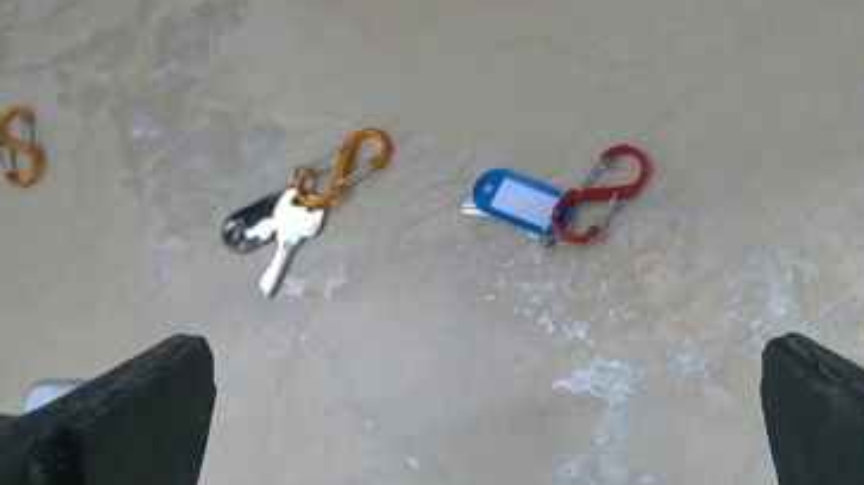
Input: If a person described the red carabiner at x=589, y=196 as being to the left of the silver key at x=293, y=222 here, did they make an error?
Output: Yes
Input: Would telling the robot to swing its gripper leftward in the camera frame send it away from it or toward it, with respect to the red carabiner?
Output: Away from it
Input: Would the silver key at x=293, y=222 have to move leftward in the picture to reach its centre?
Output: No
